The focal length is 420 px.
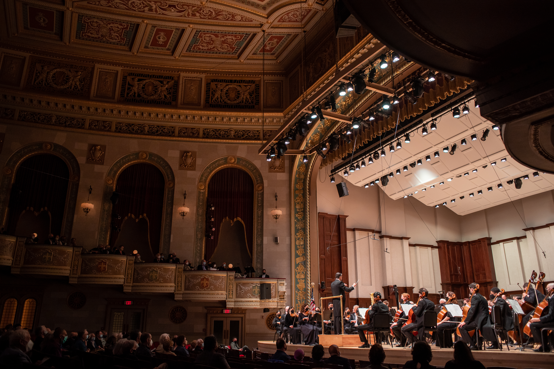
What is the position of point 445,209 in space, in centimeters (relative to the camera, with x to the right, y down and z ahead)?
(897, 132, 2261)

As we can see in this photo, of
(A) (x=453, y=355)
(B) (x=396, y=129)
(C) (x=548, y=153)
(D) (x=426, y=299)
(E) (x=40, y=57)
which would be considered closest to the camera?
(C) (x=548, y=153)

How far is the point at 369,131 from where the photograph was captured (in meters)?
14.2

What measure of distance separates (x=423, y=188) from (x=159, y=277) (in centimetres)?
1167

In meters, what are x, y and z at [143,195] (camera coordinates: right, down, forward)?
(-5.28, 0.43, 16.86)

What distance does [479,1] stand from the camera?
359 centimetres

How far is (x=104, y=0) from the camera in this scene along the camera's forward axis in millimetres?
14641

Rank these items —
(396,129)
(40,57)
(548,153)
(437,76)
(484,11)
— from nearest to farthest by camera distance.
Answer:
(484,11)
(548,153)
(437,76)
(396,129)
(40,57)

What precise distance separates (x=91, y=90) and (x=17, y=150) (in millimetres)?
3538

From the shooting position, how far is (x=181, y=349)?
257 inches

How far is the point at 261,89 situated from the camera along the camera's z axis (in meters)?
18.1

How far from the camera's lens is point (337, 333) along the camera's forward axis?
11406 mm

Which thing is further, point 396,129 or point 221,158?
point 221,158

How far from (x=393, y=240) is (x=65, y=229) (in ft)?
47.8

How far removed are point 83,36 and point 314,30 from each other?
883 cm

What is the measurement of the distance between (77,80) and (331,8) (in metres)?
10.3

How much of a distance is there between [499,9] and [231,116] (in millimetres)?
14617

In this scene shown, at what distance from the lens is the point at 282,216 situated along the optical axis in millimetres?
17062

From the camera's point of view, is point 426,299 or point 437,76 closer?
point 426,299

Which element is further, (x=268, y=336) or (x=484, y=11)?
(x=268, y=336)

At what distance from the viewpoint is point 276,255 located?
16.5 metres

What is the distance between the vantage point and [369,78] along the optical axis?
1122 cm

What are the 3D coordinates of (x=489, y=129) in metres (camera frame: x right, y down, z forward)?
(6.63, -1.72, 13.24)
